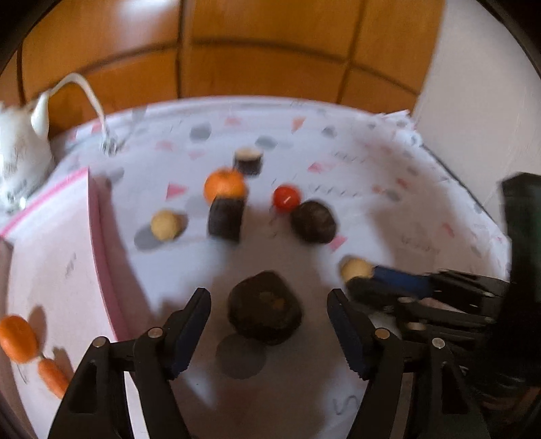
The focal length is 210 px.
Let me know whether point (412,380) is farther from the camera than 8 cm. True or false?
True
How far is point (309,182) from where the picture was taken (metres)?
0.25 m
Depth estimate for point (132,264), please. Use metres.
0.14 m
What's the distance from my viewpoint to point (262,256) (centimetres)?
17 cm
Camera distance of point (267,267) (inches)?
6 in
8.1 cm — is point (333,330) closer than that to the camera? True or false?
False
